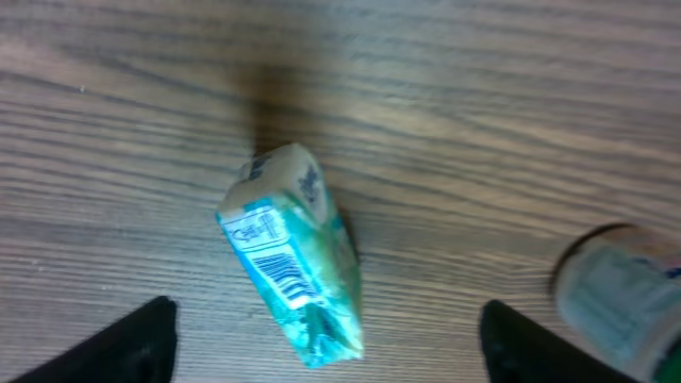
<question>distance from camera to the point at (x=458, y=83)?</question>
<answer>14.6 centimetres</answer>
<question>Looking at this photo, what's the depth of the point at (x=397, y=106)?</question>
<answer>14.6 centimetres</answer>
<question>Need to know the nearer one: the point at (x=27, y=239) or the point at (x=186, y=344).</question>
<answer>the point at (x=27, y=239)</answer>
